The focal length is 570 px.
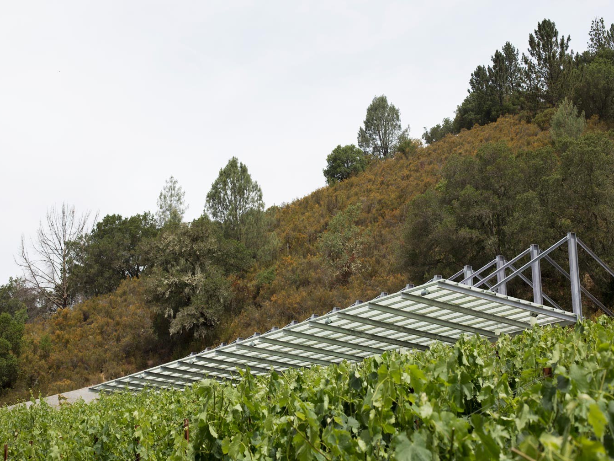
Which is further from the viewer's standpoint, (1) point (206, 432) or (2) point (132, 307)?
(2) point (132, 307)

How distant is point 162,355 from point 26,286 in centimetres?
2402

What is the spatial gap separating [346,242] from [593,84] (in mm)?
19273

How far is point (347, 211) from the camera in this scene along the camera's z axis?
1461 inches

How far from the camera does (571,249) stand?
1405cm

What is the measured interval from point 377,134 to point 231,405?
2198 inches

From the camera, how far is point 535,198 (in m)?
22.0

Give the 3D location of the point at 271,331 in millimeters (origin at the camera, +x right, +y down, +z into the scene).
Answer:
(-786, 2207, 12500)

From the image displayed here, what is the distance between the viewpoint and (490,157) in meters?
24.2

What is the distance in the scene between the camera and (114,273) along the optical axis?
141 ft

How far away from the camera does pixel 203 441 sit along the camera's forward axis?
3.75m

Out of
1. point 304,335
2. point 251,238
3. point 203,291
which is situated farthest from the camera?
point 251,238

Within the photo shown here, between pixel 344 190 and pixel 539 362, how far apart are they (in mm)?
40561

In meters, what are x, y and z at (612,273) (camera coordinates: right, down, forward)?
(8.04, 1.14, 14.92)

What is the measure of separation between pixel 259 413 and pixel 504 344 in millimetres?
2284

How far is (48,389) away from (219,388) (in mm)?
27971

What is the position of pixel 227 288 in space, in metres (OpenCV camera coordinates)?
(-4.28, 3.15, 30.85)

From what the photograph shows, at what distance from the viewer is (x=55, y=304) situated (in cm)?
4251

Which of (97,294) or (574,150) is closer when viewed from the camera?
(574,150)

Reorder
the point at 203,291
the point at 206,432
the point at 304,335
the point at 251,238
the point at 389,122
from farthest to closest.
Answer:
1. the point at 389,122
2. the point at 251,238
3. the point at 203,291
4. the point at 304,335
5. the point at 206,432

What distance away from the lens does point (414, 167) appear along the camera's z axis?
41776mm

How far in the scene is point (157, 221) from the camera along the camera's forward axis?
45.1 metres
